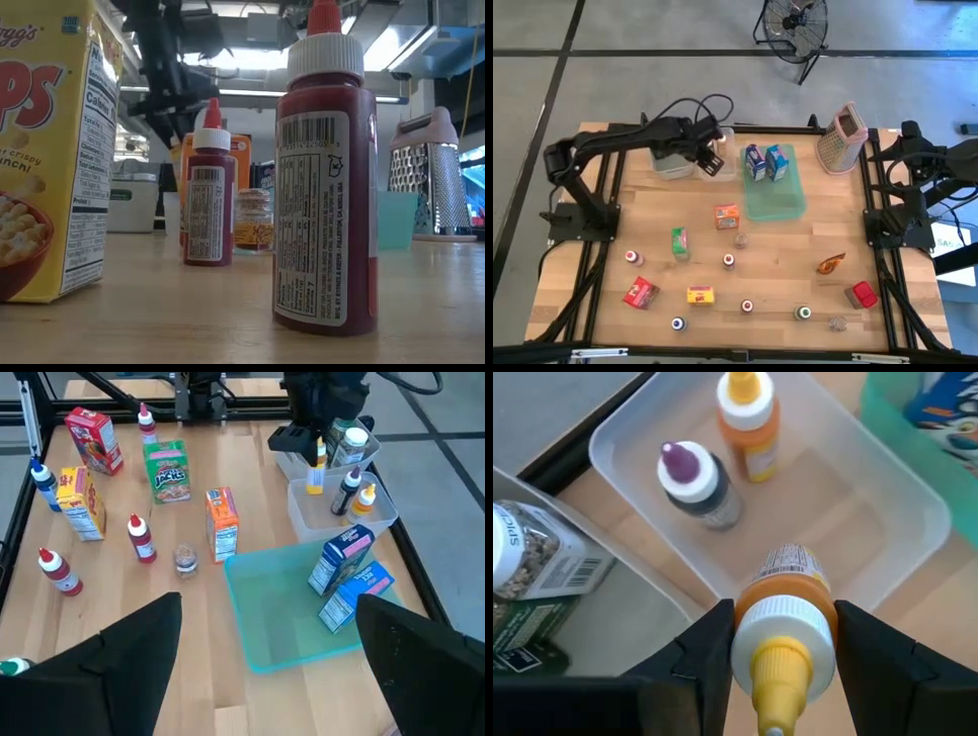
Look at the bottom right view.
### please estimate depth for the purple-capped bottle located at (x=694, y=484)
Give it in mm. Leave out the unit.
156

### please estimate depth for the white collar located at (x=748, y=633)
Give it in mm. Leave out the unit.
82

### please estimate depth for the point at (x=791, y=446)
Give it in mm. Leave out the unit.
248

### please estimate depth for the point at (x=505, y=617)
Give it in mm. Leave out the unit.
187

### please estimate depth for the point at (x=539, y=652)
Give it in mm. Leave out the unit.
234

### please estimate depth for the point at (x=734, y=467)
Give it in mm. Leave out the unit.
252

